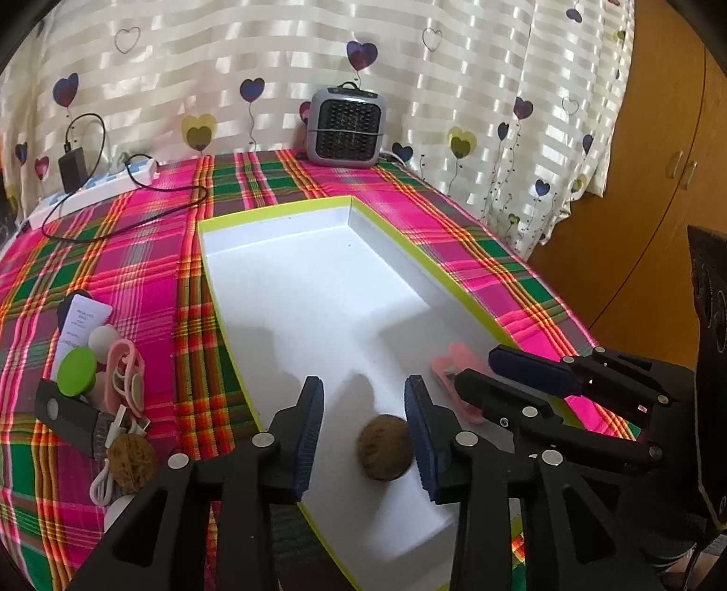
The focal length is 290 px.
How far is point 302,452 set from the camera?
7.5cm

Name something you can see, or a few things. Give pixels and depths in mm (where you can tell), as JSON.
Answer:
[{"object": "pink case", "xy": [126, 374], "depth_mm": 116}, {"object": "white box", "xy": [278, 254], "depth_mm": 237}, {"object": "walnut", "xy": [386, 448], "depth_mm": 112}, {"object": "white cable", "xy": [102, 487]}, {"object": "white tube", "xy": [79, 327]}, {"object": "green round lid", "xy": [79, 372]}]

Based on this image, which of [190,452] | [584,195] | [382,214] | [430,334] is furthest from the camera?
[584,195]

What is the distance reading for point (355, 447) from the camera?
0.134 metres

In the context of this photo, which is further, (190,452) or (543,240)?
(543,240)

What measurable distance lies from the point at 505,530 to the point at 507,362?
11.8 centimetres

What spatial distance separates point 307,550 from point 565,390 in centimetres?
14.8

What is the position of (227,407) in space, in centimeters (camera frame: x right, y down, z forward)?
(-7.4, 6.0, 13.7)

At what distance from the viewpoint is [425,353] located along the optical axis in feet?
0.619

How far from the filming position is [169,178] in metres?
0.345

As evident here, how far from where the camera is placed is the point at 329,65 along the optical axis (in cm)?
38.9

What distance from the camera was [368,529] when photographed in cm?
10.3

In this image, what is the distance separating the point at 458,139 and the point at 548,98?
1.035 feet

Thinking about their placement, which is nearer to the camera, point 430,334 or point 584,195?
point 430,334

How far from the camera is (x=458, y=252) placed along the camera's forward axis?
11.71 inches

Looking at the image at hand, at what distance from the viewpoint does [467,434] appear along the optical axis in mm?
77

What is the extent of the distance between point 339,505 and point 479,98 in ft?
2.258

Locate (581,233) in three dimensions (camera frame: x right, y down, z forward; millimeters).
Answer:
(703, -213, 728)
